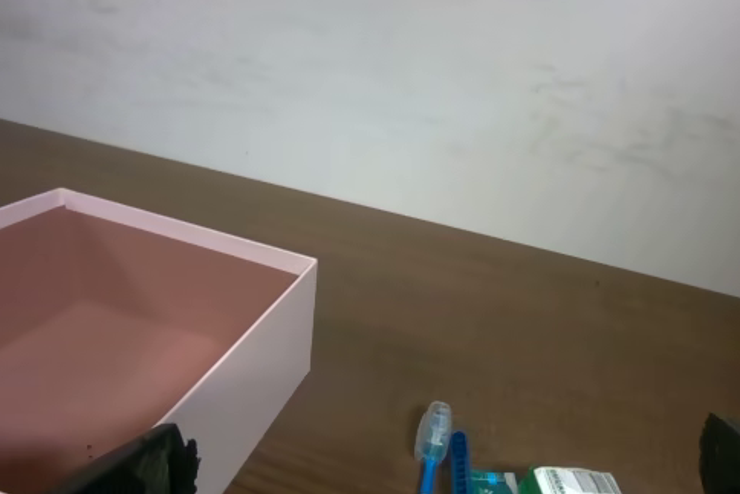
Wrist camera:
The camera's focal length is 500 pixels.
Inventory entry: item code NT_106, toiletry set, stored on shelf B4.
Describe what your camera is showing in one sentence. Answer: An open pink box sits on a brown wooden surface near a pale wall, with a blue toothbrush that has a clear head cover, another blue item and some green and white packaging at the bottom edge.
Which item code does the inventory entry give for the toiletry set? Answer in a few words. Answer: NT_106
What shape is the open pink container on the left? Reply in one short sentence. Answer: It is a rectangular box with straight sides.
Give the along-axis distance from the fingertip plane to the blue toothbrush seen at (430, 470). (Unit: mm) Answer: Something like 149 millimetres.
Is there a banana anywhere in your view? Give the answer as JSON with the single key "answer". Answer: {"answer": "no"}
